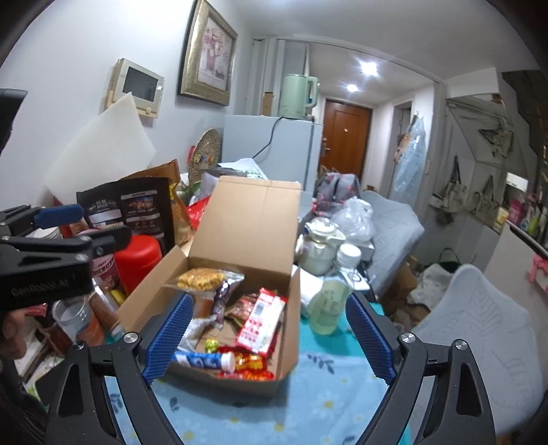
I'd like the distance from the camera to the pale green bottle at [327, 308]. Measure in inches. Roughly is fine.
14 inches
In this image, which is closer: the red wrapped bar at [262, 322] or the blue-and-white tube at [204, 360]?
the blue-and-white tube
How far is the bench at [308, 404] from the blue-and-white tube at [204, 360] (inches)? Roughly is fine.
7 inches
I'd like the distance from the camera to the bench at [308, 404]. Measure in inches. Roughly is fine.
10 inches
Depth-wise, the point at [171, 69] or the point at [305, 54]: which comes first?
the point at [171, 69]
